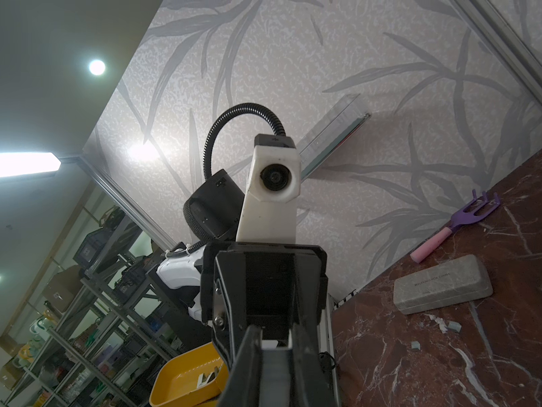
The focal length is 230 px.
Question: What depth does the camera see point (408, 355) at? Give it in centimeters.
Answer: 40.7 cm

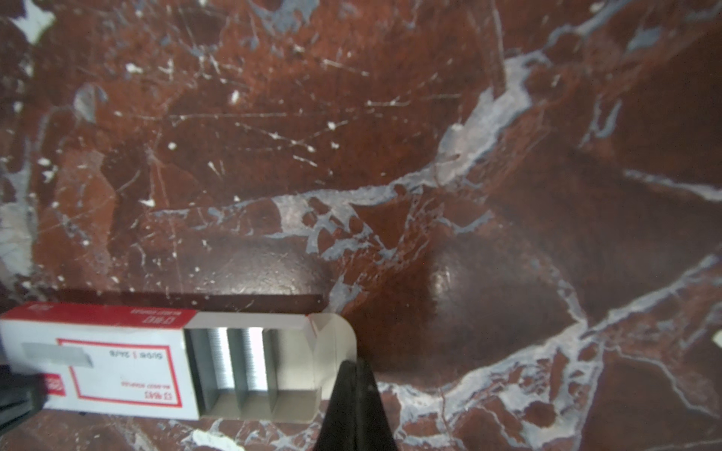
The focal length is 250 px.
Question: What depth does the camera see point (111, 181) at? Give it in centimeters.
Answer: 8.5 cm

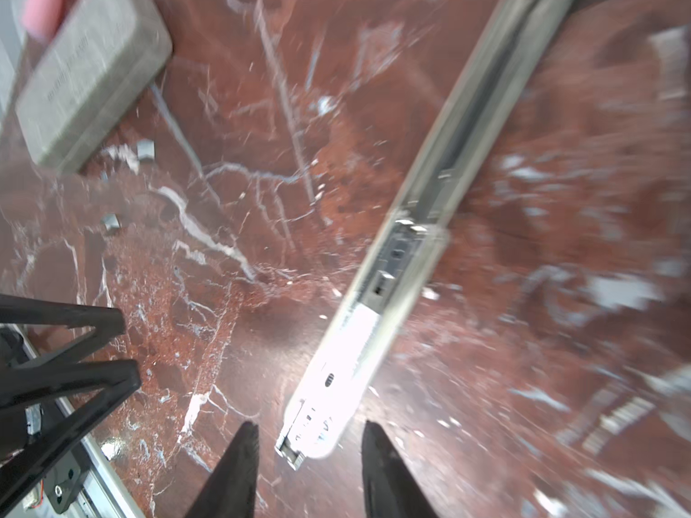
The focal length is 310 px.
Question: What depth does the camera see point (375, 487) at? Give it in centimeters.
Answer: 7.7 cm

